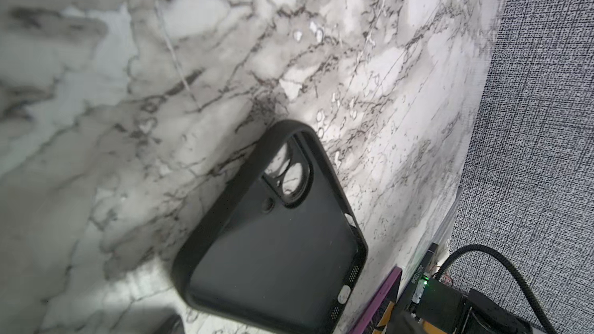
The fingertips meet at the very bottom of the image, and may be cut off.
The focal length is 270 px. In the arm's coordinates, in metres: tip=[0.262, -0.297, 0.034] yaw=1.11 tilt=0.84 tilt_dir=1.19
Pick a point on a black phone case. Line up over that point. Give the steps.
Black phone case: pixel (271, 255)
Where the gripper would land: (232, 289)
Gap right in the image ≈ 0.022 m
Gap up in the image ≈ 0.003 m
Image right, in the arm's axes = (cos(yaw), sin(yaw)) = (cos(1.11), sin(1.11)) = (0.445, 0.896)
Image up, in the arm's axes = (-sin(yaw), cos(yaw)) = (-0.896, 0.445)
Move = gap right × image right + gap up × image up = 0.022 × (0.445, 0.896) + 0.003 × (-0.896, 0.445) = (0.007, 0.021) m
Target = tip + move = (0.262, -0.297) + (0.007, 0.021) = (0.269, -0.276) m
Distance to move = √(0.007² + 0.021²) = 0.022 m
Lined up to begin with (within 0.02 m)? 0.022 ≥ 0.02, so no
